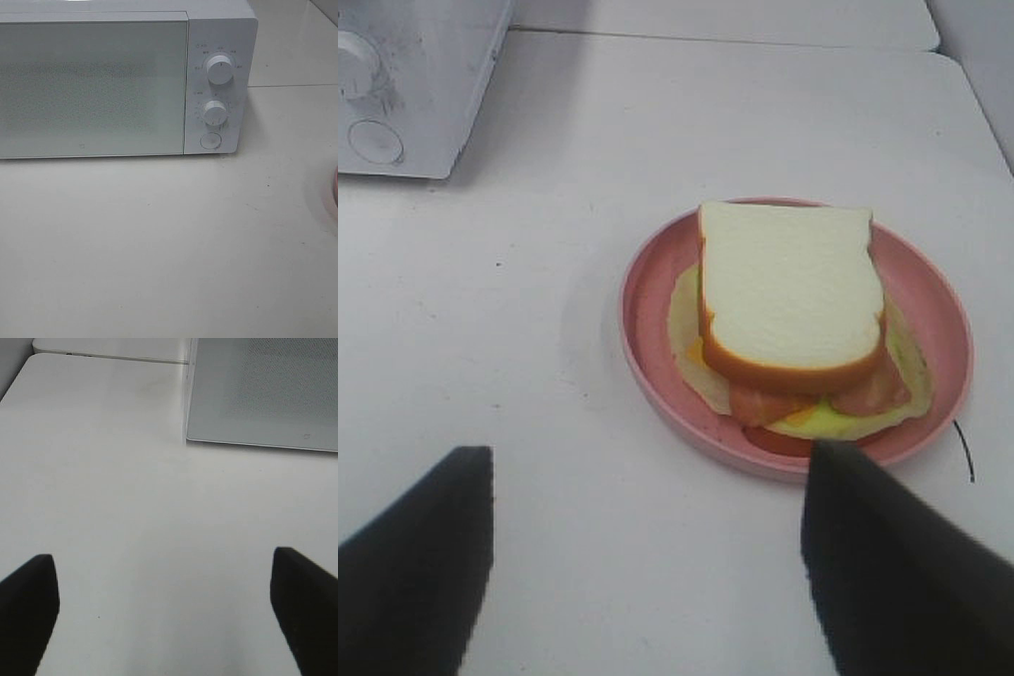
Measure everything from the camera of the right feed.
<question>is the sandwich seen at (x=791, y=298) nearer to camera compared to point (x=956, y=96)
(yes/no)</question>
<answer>Yes.</answer>
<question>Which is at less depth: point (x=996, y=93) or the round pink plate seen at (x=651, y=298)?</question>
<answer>The round pink plate seen at (x=651, y=298).</answer>
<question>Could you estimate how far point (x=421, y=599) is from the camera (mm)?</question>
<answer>It's about 86 mm away.</answer>
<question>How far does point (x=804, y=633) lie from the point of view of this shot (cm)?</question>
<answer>The camera is 35.2 cm from point (x=804, y=633).</answer>
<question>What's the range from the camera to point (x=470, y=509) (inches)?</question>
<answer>I'd say 4.1 in.</answer>
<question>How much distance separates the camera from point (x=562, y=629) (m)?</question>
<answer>It's about 0.344 m away.</answer>
